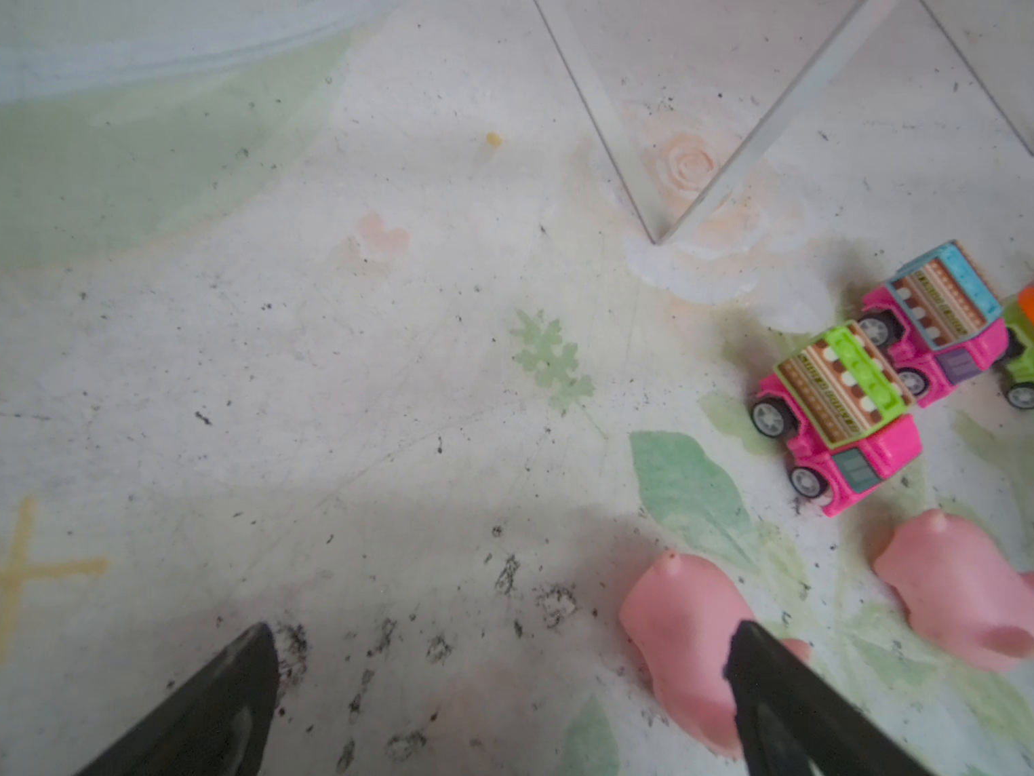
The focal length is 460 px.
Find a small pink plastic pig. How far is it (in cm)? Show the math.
Position in the image: (976, 606)
Edge pixels: (935, 644), (995, 545)
Span in pixels = √((995 − 935)² + (644 − 545)²) = 116 px
Physical span ≈ 3.3 cm
Distance = focal length × physical span ÷ span in pixels = 460 × 3.3 ÷ 116 = 13.1 cm
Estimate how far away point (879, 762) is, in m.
0.062
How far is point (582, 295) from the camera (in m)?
0.160
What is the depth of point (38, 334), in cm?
11.5
